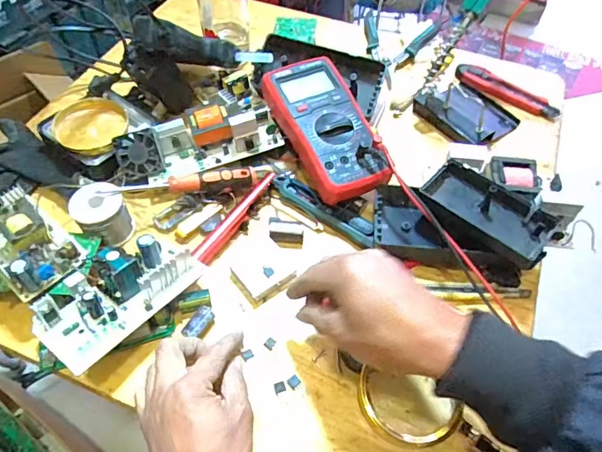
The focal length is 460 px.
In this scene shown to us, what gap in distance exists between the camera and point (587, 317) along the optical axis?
1.055 meters

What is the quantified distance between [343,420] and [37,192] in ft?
1.406

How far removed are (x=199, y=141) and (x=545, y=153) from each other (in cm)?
43.7

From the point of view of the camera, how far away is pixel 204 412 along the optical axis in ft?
1.134

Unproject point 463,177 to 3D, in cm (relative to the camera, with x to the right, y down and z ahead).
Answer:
(17.7, -5.3, 50.4)

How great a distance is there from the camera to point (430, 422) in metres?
0.398

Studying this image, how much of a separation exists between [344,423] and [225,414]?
0.113m

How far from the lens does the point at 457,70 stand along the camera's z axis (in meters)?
0.676

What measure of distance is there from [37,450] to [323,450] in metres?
0.624

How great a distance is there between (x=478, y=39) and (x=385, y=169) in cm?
139.6

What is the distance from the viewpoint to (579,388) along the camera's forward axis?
0.278 meters

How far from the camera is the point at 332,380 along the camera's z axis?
426 mm

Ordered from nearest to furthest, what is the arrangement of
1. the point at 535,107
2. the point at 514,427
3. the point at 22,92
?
1. the point at 514,427
2. the point at 535,107
3. the point at 22,92

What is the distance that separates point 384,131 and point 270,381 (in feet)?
1.205

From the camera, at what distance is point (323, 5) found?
1.558m

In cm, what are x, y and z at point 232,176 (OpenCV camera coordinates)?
(-7.8, -5.6, 52.0)

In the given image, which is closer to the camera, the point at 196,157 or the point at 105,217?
the point at 105,217

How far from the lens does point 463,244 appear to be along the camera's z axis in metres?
0.463

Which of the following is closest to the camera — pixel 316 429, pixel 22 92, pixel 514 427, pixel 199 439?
pixel 514 427

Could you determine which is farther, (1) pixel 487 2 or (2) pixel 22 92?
(2) pixel 22 92

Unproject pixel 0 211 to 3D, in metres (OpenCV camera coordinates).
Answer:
(-0.310, -0.015, 0.477)

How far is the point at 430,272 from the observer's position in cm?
49.7

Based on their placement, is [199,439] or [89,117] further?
[89,117]
